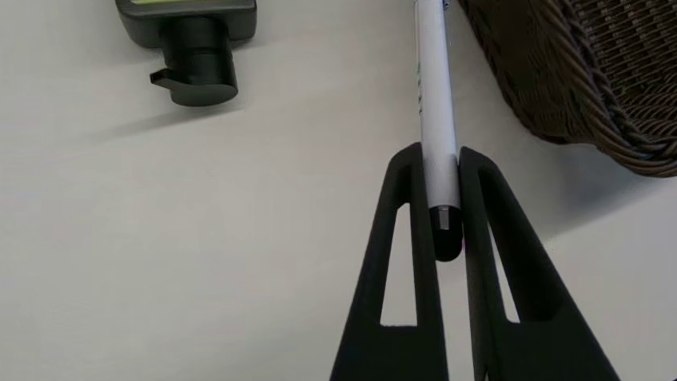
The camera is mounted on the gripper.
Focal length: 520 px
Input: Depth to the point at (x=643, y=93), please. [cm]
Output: I'd estimate 33 cm.
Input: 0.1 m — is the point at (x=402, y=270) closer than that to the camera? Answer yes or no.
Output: No.
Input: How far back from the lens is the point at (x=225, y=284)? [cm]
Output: Roughly 27 cm.
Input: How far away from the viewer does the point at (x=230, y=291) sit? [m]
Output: Around 0.27 m.
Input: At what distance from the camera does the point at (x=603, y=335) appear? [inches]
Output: 12 in.
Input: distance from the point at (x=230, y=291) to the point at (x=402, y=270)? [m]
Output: I'd say 0.09 m.
